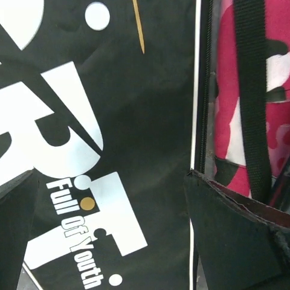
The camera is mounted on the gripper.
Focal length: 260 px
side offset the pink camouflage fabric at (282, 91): Right 12.4 centimeters
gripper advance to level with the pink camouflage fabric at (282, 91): 6.9 centimeters
